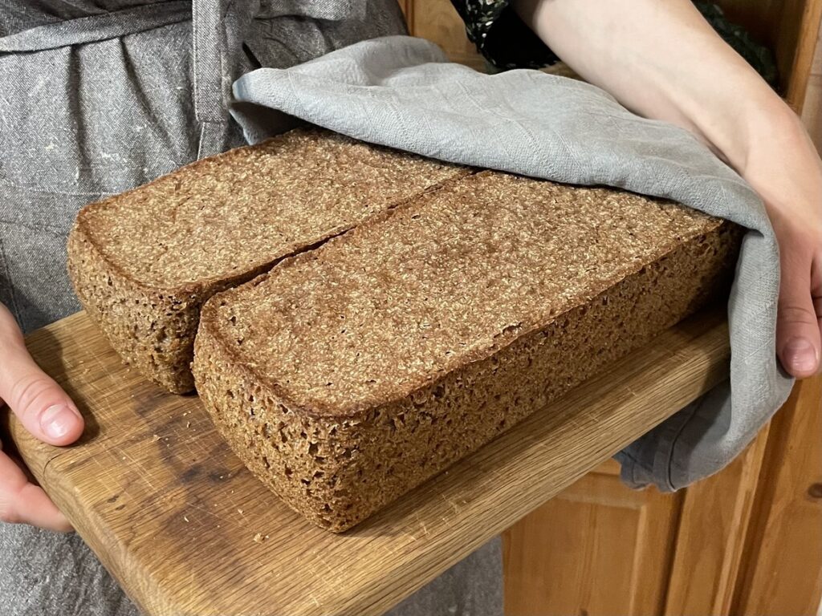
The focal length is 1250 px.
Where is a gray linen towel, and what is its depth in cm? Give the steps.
Position in the image: (556, 151)
Endpoints: (355, 44), (791, 381)
Apparent span = √((791 − 355)² + (381 − 44)²) = 551 px
True span ≈ 32.3 cm
Depth = focal length × true span ÷ apparent span = 1250 × 32.3 ÷ 551 = 73.3 cm
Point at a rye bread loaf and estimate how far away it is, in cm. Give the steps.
Position in the image: (440, 332)
Endpoints: (217, 422), (731, 225)
Apparent span = √((731 − 217)² + (422 − 225)²) = 550 px
True span ≈ 28.3 cm
Depth = focal length × true span ÷ apparent span = 1250 × 28.3 ÷ 550 = 64.3 cm
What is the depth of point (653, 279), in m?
0.69
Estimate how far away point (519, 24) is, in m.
0.93
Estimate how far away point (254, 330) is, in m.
0.63
